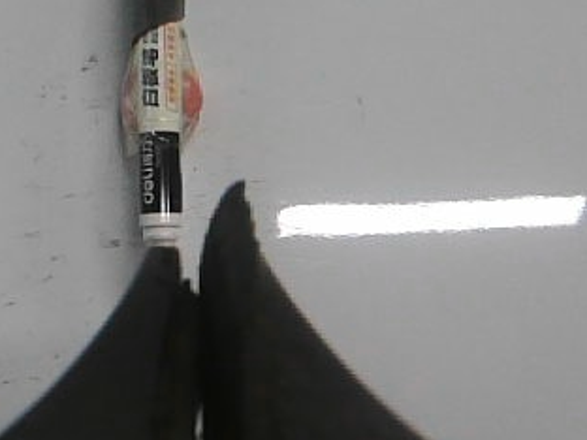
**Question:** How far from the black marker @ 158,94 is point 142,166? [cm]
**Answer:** 2.5

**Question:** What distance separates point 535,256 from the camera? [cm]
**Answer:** 34.5

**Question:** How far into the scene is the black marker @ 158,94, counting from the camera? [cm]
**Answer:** 30.9

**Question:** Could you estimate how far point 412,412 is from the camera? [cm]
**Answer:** 33.7

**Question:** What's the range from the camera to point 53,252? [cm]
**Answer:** 33.0

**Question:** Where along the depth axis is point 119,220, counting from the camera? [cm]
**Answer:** 33.3

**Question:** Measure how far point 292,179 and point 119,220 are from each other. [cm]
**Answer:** 6.5

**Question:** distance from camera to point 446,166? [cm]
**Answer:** 34.5

